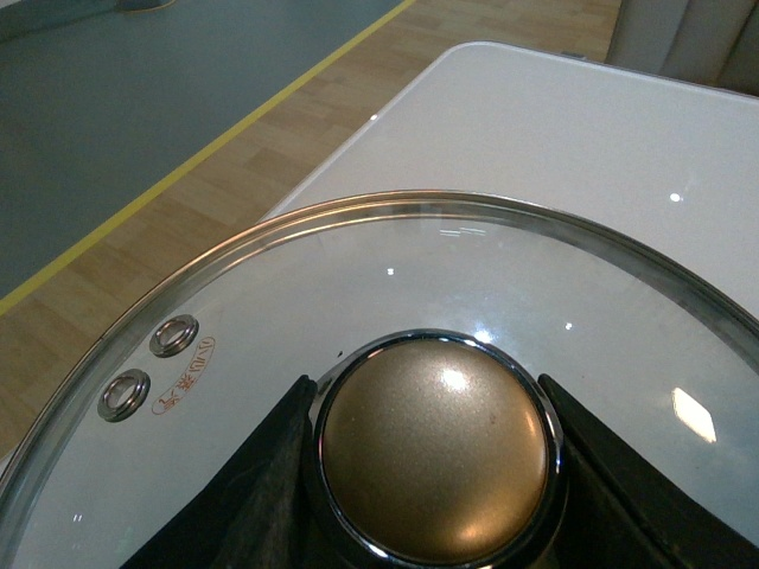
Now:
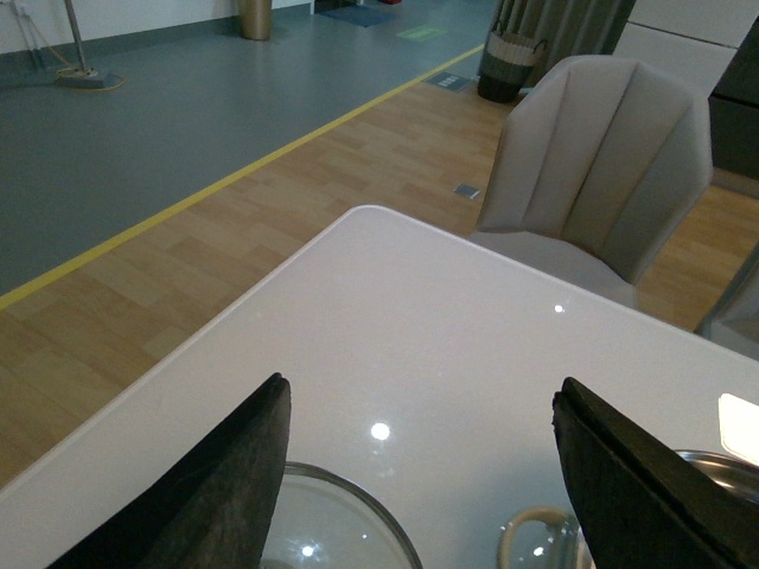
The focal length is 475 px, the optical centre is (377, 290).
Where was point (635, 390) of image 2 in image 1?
out of view
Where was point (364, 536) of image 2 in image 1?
hidden
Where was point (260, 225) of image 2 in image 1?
[336, 128]
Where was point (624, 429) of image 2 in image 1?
on the gripper
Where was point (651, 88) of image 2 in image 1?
out of view
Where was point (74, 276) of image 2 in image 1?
[158, 202]
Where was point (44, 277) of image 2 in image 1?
[132, 206]
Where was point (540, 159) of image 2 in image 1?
out of view
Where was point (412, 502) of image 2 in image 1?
hidden
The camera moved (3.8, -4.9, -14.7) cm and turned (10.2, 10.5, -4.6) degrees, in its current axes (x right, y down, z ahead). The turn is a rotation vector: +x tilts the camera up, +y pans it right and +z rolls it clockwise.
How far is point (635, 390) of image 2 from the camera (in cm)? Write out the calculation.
Match in image 1: out of view, so can't triangulate
Depth by eye ≈ 54.5 cm
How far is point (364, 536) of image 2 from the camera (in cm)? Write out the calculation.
Match in image 1: hidden, so can't triangulate
Depth by eye ≈ 37.5 cm
